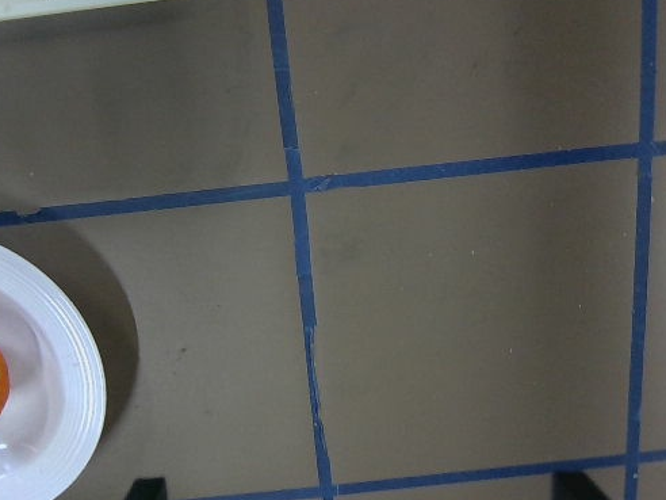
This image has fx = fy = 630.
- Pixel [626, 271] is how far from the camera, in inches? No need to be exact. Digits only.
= 18
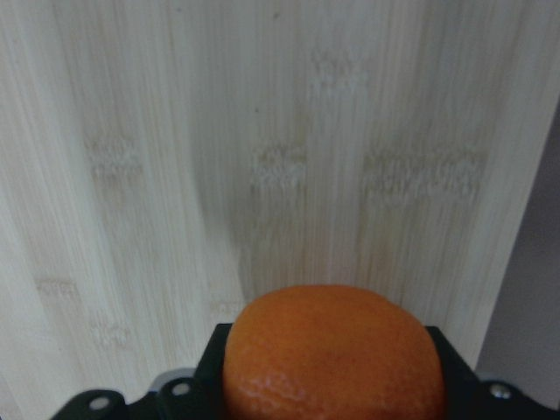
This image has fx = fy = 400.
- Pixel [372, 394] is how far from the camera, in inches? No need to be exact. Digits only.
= 4
